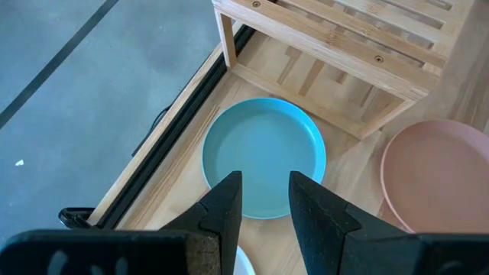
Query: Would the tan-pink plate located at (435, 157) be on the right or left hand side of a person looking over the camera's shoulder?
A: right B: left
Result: A
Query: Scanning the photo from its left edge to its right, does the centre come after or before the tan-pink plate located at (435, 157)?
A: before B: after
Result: A
